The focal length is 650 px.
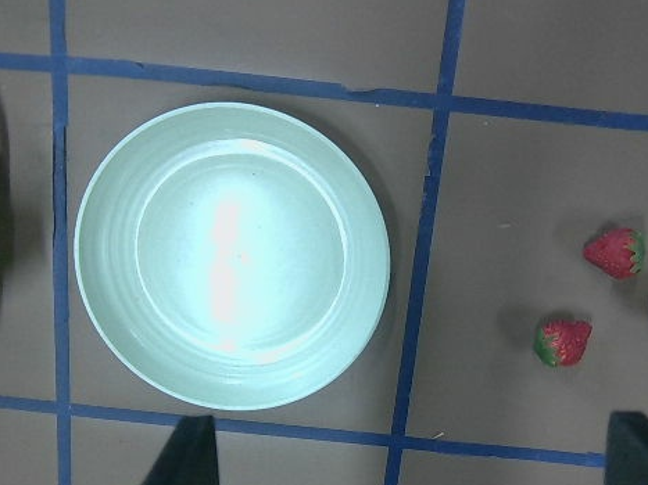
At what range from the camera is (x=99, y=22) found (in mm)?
409

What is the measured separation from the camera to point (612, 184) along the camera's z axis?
1.338 feet

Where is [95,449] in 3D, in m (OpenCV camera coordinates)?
(-0.166, 0.151, 0.477)

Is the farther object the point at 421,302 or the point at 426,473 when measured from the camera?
the point at 426,473

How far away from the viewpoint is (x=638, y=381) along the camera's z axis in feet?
1.436

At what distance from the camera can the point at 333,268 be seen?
0.424 metres

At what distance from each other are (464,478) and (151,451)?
0.228 metres

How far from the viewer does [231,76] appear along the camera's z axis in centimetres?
41.0

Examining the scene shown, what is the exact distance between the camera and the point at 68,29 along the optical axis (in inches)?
16.18

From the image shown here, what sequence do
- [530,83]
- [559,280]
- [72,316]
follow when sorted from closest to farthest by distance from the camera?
[530,83] < [559,280] < [72,316]

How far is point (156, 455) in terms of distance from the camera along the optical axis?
0.475m

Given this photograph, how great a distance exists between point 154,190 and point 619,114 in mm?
295

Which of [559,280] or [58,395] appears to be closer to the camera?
[559,280]

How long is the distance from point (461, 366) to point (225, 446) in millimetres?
180

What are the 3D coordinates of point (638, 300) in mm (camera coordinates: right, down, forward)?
(212, 39, 424)

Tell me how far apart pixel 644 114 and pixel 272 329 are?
275 mm

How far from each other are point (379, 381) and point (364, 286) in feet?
0.255

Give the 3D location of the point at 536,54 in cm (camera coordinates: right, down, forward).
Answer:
(12.9, -11.5, 39.3)

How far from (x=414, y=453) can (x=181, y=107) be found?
0.941 ft

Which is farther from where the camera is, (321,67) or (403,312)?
(403,312)

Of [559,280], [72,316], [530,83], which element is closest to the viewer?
[530,83]

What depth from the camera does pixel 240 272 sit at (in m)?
0.431

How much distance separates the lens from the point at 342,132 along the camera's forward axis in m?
0.413
